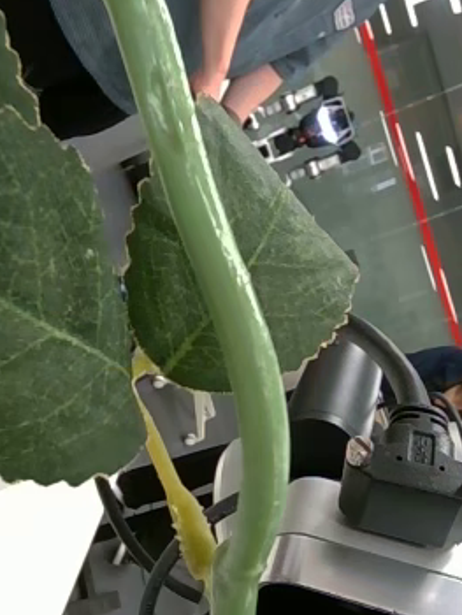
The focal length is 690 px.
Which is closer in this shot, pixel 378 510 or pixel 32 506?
pixel 378 510

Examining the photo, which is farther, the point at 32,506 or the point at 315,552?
the point at 32,506

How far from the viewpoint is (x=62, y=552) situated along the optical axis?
2.336 ft

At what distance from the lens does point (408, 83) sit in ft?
15.156

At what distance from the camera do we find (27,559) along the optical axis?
2.122 feet

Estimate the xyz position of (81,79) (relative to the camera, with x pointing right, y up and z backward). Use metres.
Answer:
(-0.279, 0.423, -1.323)

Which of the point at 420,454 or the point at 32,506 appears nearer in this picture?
the point at 420,454

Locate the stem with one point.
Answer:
[232,543]

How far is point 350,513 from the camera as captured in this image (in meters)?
0.112

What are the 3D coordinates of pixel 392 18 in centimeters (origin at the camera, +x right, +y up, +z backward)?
(103.3, 184.2, -456.8)

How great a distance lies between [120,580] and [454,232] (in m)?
3.368

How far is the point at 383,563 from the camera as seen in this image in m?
0.107

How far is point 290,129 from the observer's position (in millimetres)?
4261

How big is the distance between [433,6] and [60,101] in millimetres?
3864

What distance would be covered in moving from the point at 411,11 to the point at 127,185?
84.13 inches

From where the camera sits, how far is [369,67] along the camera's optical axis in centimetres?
463.7

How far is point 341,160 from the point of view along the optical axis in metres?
4.482

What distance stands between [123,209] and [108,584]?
92.01 inches
